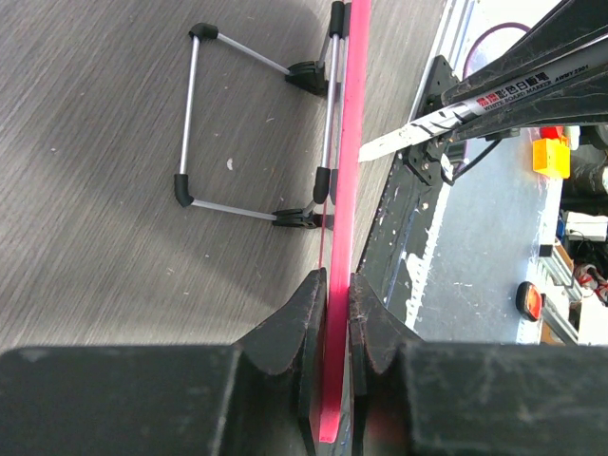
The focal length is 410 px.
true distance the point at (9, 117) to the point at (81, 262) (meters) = 0.100
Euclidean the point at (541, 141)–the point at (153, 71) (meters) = 0.801
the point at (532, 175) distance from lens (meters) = 0.839
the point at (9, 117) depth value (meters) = 0.269
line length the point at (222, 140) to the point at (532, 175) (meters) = 0.736
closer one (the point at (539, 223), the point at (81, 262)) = point at (81, 262)
